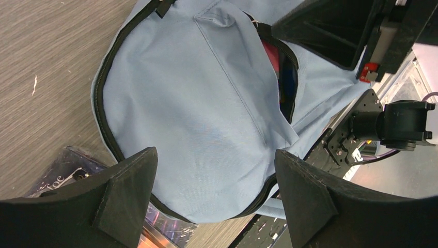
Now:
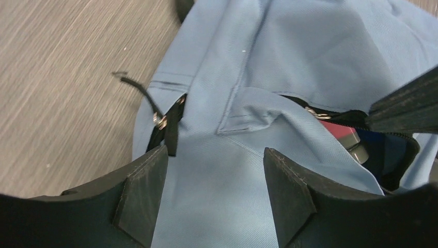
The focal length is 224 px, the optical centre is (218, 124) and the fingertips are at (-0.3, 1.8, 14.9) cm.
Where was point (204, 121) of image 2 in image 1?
[190, 7]
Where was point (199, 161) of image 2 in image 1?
[174, 30]
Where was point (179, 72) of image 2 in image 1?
out of view
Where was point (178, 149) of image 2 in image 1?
[165, 17]
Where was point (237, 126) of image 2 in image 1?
[207, 17]
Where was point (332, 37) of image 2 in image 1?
out of view
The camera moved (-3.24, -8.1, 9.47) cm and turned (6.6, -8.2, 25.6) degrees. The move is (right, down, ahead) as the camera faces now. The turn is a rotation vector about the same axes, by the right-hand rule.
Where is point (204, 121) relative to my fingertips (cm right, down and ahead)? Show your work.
In image 1: (190, 7)
Lens distortion: small
Without the rotation = (190, 7) rotated by (-6.6, 8.2, -25.6) degrees = (183, 54)
Shift in y = 54 - 121 = -67 px
Pixels from centre = 54 - 124 = -70 px
Depth = (focal length * move down - pixels from centre * move ahead) / shift = (224 * (-8.1) - (-70) * 9.47) / (-67) = (-1814.4 - (-662.9)) / (-67) = -1151.5 / (-67) = 17.2 cm
Right of the camera = (x - centre x) * depth / focal length = (204 - 218) * 17.2 / 224 = -1.1 cm
Down from the camera = (y - centre y) * depth / focal length = (121 - 124) * 17.2 / 224 = -0.2 cm
Offset = (right, down, depth) - fingertips = (-1.1, -0.2, 17.2) - (-0.3, 1.8, 14.9) = (-0.8, -2.0, 2.3) cm
Would closing now pinch that exact spot? no
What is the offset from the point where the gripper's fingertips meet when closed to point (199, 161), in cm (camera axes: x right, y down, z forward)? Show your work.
In image 1: (174, 30)
Lens distortion: small
Without the rotation = (174, 30) rotated by (-6.6, 8.2, -25.6) degrees = (178, 80)
Shift in y = 80 - 161 = -81 px
Pixels from centre = 80 - 124 = -44 px
Depth = (focal length * move down - pixels from centre * move ahead) / shift = (224 * (-8.1) - (-44) * 9.47) / (-81) = (-1814.4 - (-416.68)) / (-81) = -1397.72 / (-81) = 17.3 cm
Right of the camera = (x - centre x) * depth / focal length = (199 - 218) * 17.3 / 224 = -1.5 cm
Down from the camera = (y - centre y) * depth / focal length = (161 - 124) * 17.3 / 224 = 2.9 cm
Offset = (right, down, depth) - fingertips = (-1.5, 2.9, 17.3) - (-0.3, 1.8, 14.9) = (-1.2, 1.1, 2.4) cm
Would closing now pinch that exact spot? no
